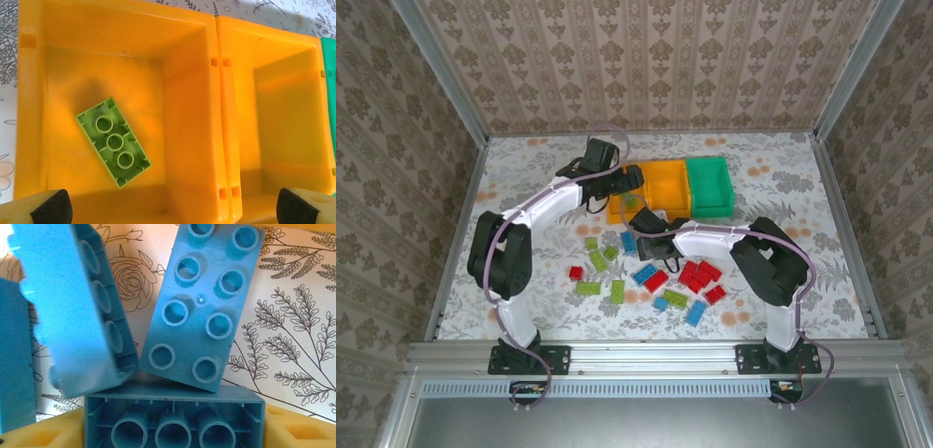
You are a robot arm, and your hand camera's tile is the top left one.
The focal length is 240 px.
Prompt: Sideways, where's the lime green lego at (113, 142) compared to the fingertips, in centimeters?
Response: 4.6 centimeters left

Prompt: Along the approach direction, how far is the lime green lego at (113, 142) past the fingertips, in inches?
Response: 3.6 inches

